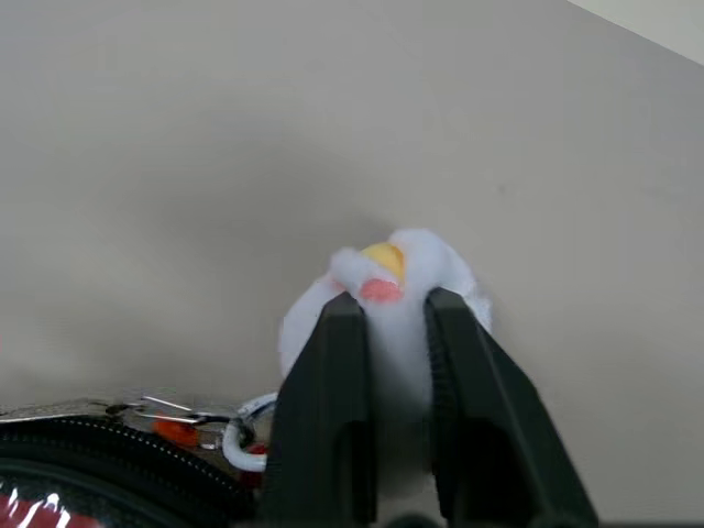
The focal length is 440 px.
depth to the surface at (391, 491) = 7.7 cm.
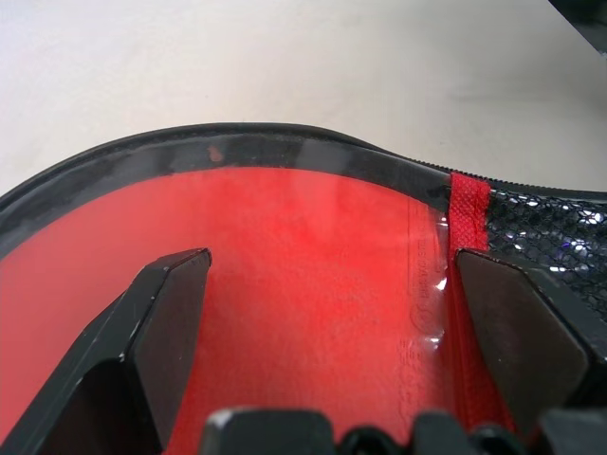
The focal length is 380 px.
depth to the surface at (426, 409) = 8.6 cm.
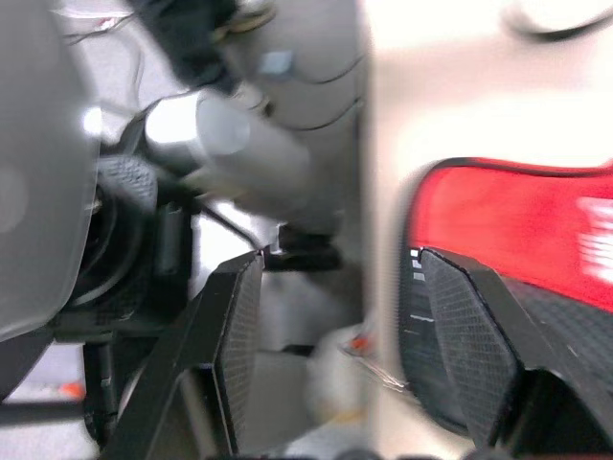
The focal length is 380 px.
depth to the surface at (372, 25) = 28.5 cm.
